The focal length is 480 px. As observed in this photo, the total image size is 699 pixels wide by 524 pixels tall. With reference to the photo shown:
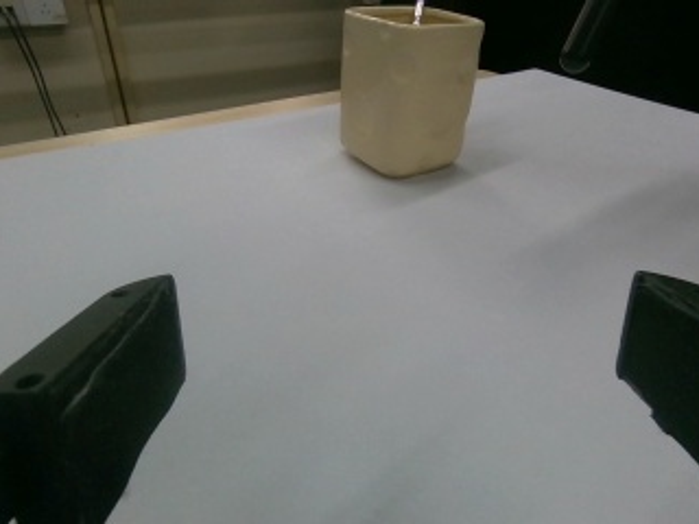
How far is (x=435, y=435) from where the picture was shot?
0.604 ft

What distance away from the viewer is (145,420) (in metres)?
0.08

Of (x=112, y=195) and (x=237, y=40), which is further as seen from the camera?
(x=237, y=40)

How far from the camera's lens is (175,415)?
0.19 meters

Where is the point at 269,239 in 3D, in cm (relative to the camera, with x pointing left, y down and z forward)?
(4.9, -1.4, 29.2)

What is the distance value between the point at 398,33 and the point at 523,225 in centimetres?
14.9

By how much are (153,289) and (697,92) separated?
979 mm

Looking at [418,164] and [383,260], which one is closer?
[383,260]

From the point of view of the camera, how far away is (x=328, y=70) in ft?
5.97

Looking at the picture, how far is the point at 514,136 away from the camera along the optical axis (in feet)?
1.50

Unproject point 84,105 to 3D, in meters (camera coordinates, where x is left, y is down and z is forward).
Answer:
(0.744, -0.438, 1.328)

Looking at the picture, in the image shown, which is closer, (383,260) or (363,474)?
(363,474)

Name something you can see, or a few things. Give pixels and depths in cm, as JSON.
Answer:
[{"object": "cup", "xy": [409, 90], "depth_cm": 31.7}]

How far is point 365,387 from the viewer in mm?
202

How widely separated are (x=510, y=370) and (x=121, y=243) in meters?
0.23

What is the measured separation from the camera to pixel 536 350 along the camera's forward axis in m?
0.22

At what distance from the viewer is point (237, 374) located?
0.672 feet

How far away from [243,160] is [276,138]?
0.05m
